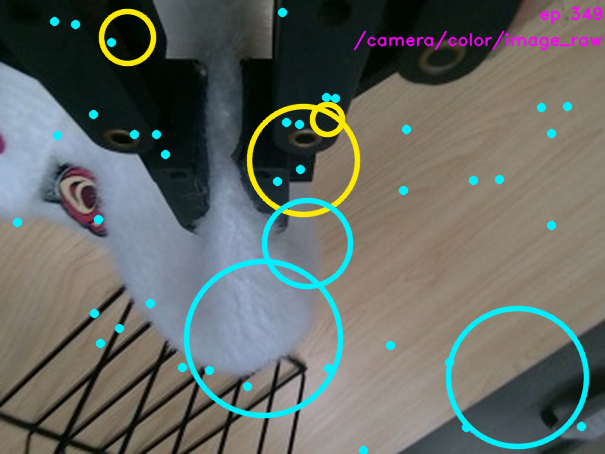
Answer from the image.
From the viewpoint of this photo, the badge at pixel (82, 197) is twenty-two centimetres away.
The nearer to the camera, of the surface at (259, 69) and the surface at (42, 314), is the surface at (259, 69).
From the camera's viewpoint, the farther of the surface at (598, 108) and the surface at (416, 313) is the surface at (416, 313).
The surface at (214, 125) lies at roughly nine centimetres from the camera.
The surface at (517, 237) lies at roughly thirty centimetres from the camera.
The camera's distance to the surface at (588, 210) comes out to thirty centimetres.
